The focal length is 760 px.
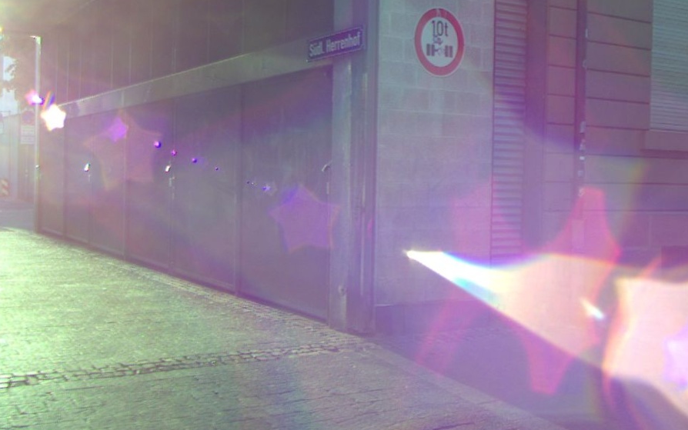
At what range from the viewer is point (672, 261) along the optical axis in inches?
360

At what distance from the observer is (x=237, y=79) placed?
26.8 feet

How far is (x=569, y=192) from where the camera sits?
7.62 meters

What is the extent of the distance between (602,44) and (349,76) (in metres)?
2.99

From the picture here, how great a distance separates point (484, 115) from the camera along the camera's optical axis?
7132mm

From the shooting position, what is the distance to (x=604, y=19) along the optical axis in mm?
8004

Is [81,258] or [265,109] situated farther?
[81,258]

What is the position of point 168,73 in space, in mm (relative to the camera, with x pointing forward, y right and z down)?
(9591, -2288, -1774)

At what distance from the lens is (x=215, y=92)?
8.71 meters

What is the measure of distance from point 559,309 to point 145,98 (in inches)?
240

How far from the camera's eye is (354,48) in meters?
6.35

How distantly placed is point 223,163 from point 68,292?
2205 millimetres

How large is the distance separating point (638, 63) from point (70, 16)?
10274mm

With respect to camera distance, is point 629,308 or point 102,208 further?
point 102,208

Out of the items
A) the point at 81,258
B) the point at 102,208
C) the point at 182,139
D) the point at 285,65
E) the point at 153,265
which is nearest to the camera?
the point at 285,65

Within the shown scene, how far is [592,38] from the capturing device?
25.9 feet

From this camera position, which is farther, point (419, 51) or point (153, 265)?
point (153, 265)

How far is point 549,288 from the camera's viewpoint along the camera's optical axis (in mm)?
7727

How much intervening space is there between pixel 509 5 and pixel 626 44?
1.43m

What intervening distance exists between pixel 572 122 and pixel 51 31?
11.7 m

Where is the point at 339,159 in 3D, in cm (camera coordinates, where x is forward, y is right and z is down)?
(661, -5, -47)

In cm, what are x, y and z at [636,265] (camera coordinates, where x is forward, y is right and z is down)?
(844, 298, 48)

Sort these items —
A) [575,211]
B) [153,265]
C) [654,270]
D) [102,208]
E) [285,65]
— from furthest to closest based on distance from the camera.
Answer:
[102,208], [153,265], [654,270], [575,211], [285,65]
